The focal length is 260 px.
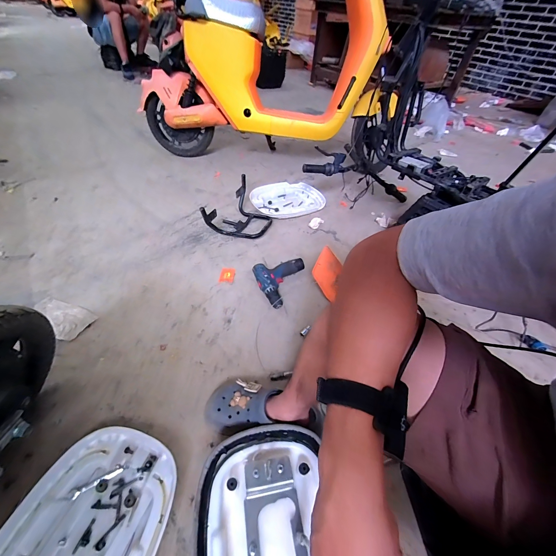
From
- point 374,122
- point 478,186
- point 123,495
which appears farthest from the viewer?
point 374,122

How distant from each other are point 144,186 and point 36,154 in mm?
802

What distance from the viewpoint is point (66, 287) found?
87.1 centimetres

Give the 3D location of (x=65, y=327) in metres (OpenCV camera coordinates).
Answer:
(-0.616, 0.145, 0.770)

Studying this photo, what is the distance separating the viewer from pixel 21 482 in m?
0.537

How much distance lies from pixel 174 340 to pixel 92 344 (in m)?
0.222

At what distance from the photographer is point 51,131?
1.708 metres

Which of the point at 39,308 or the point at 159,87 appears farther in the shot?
the point at 159,87

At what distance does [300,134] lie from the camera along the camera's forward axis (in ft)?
4.640

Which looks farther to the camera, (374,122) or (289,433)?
(374,122)

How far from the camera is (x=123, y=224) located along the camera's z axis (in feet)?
3.642

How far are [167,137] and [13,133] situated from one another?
102.3 cm

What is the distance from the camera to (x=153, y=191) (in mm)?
1263

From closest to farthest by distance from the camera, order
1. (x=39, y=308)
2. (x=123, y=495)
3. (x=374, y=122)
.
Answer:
(x=123, y=495), (x=39, y=308), (x=374, y=122)

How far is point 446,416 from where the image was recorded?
315 mm

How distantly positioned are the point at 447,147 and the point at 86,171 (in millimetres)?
2455

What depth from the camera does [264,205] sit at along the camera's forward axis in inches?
49.14

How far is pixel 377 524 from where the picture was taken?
7.72 inches

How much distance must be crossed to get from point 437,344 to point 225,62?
4.809 ft

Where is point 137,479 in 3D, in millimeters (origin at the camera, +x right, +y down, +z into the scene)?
(-290, 416, 547)

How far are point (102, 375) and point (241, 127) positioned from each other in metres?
1.307

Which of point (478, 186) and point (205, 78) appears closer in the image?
point (478, 186)

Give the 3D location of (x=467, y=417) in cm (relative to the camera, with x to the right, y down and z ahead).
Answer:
(21.8, 16.1, 30.6)
